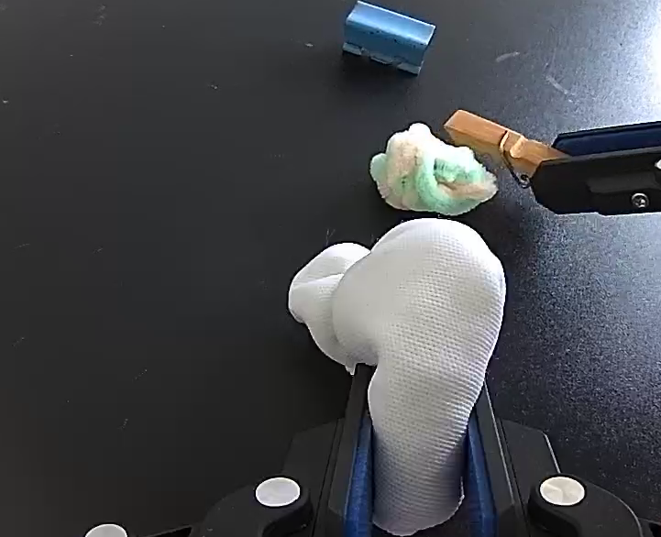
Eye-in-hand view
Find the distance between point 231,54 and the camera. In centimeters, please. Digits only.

20.2

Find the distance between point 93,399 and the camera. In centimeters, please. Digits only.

13.5

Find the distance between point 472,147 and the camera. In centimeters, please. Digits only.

18.3

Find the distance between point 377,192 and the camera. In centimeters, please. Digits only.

17.6

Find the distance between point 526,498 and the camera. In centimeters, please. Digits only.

7.6

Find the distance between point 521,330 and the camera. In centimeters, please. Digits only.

15.7

